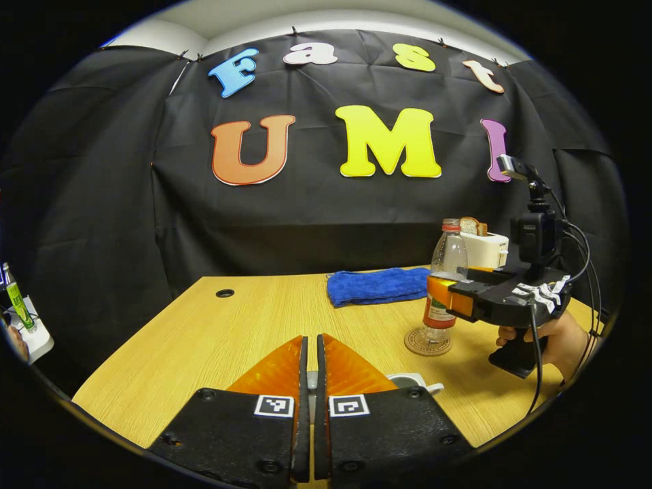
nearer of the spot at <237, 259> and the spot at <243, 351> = spot at <243, 351>
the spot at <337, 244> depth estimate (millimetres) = 679
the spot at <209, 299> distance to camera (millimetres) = 484
